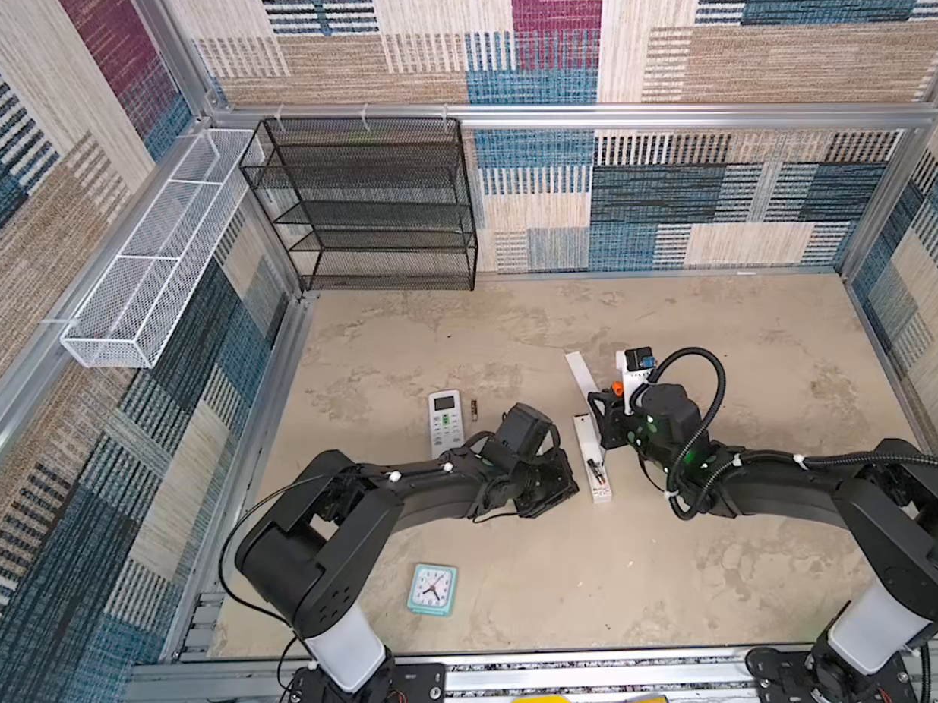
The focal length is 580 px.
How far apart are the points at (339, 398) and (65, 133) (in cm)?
54.0
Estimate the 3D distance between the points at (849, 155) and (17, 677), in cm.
140.0
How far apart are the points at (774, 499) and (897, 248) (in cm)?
75.6
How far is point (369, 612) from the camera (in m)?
0.809
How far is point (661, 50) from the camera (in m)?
0.914
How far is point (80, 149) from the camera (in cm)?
70.5
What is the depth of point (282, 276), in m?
1.214
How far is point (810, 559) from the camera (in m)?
0.864
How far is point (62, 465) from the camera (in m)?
0.667
